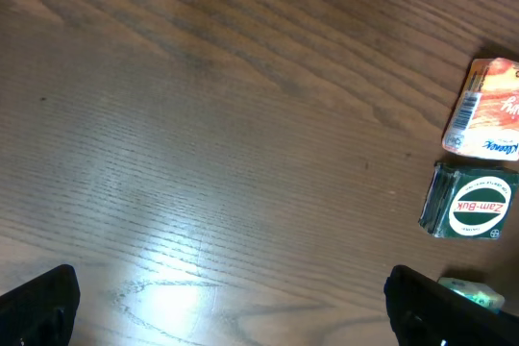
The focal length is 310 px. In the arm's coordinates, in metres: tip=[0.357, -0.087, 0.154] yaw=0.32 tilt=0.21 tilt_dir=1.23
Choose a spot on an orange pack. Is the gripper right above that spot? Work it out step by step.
Orange pack: pixel (486, 131)
Spot straight below the gripper: (201, 156)
Gap right in the image ≈ 0.220 m
Gap up in the image ≈ 0.024 m
Image right, in the arm's axes = (cos(yaw), sin(yaw)) = (cos(0.32), sin(0.32)) = (0.949, 0.315)
Image up, in the arm's axes = (-sin(yaw), cos(yaw)) = (-0.315, 0.949)
Move = gap right * image right + gap up * image up = 0.220 * (0.949, 0.315) + 0.024 * (-0.315, 0.949) = (0.201, 0.092) m
Target = tip + move = (0.357, -0.087) + (0.201, 0.092) = (0.558, 0.005) m
Distance to move = sqrt(0.201^2 + 0.092^2) = 0.221 m
Lined up (within 0.02 m)? 0.221 >= 0.02, so no
